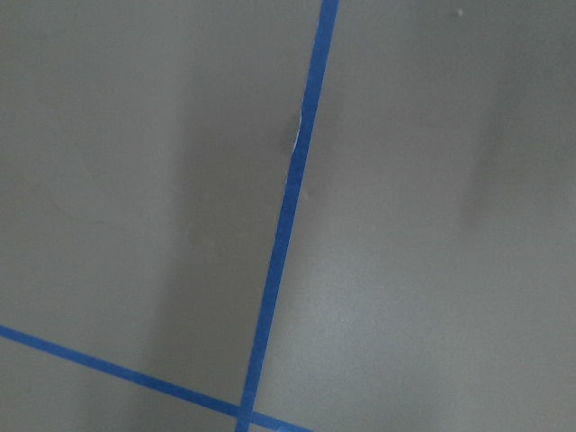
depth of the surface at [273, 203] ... 0.274 metres.
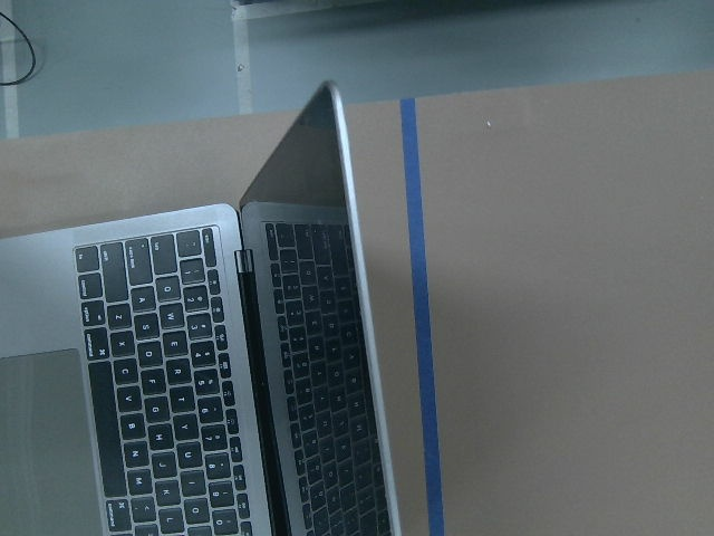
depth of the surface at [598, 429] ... 0.340 metres.
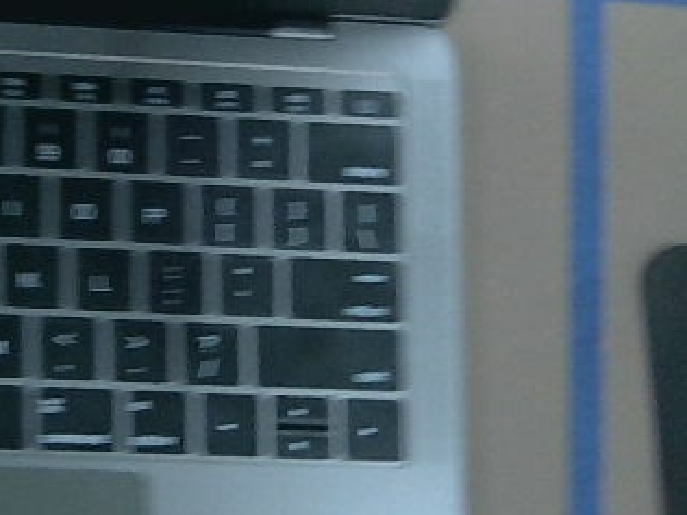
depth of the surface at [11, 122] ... 0.262 metres.
